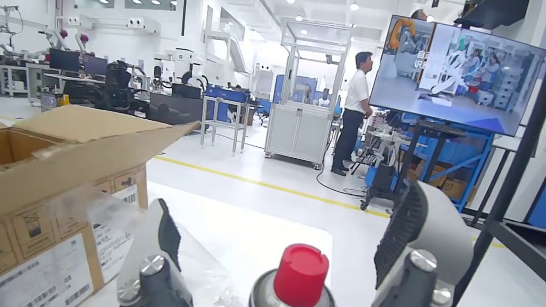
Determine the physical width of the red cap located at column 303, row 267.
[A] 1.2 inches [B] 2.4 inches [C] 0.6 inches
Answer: A
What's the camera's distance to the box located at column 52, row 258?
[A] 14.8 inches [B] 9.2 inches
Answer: B
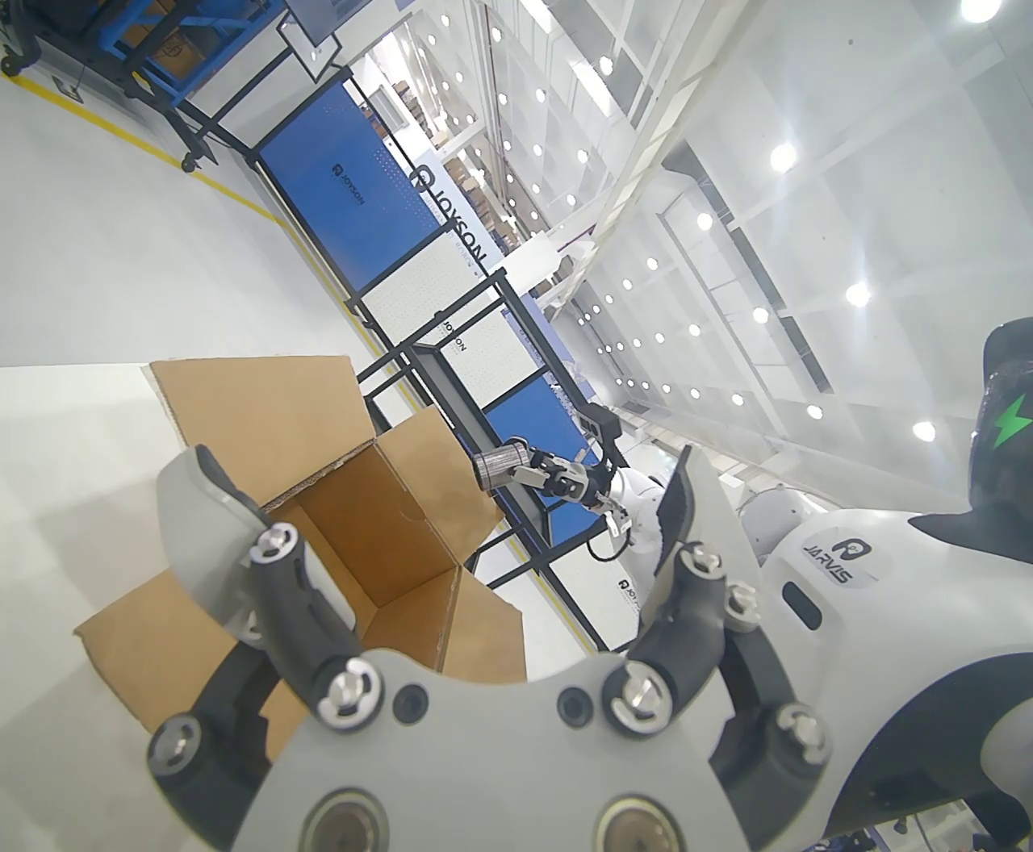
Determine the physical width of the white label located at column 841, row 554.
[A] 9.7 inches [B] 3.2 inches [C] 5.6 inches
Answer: B
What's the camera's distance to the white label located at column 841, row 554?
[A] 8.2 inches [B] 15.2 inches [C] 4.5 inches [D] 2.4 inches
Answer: B
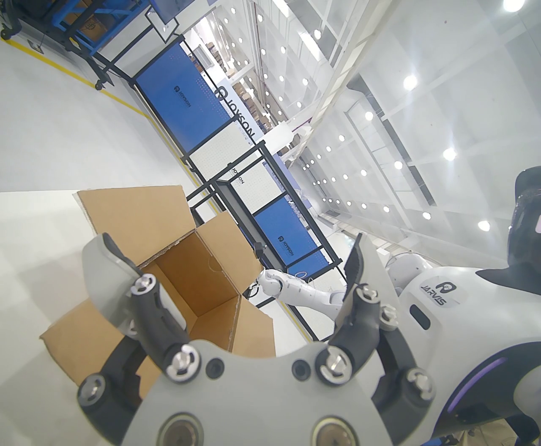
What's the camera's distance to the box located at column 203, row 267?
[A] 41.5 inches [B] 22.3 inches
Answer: B
